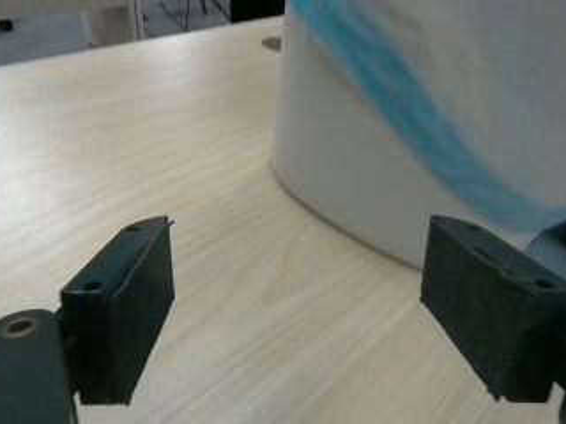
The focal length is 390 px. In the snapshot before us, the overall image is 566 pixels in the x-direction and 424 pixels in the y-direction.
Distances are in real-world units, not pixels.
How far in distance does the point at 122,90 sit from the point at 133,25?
1.44 metres

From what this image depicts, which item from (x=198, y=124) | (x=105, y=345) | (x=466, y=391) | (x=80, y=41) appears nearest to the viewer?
(x=105, y=345)

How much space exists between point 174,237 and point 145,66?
237mm

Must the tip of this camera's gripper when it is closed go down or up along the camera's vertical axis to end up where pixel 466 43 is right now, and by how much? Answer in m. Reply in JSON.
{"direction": "up", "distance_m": 0.070}

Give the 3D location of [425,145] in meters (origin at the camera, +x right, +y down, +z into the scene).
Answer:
(0.065, -0.030, 0.179)

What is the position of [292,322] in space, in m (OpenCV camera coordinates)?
(0.005, 0.058, 0.202)

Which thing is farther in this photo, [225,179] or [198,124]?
[198,124]

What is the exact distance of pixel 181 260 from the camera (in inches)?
8.63

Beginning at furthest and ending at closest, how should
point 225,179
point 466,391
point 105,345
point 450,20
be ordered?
point 225,179 > point 466,391 > point 450,20 > point 105,345

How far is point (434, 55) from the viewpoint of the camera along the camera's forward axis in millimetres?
151

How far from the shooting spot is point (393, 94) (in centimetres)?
17.2

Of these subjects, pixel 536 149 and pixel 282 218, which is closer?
pixel 536 149

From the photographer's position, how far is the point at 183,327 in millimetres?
190

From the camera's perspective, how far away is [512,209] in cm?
18.5

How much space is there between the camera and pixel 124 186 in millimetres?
256

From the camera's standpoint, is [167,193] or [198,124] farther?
[198,124]

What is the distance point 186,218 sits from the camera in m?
0.24

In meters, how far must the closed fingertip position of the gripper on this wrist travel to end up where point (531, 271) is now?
0.06

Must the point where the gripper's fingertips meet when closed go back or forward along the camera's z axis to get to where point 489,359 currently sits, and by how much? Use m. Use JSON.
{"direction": "back", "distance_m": 0.038}

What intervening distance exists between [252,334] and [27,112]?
261 millimetres

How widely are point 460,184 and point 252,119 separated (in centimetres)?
20.4

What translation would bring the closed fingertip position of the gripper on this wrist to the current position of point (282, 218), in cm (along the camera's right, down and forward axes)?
(-0.6, -0.3, 14.2)

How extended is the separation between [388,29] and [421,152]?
2.29 inches

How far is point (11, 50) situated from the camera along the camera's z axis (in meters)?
1.75

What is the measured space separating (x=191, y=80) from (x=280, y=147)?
0.17 meters

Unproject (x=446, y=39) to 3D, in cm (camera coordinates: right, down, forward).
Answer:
(6.1, -6.4, 14.5)

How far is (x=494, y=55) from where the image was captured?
0.14 meters
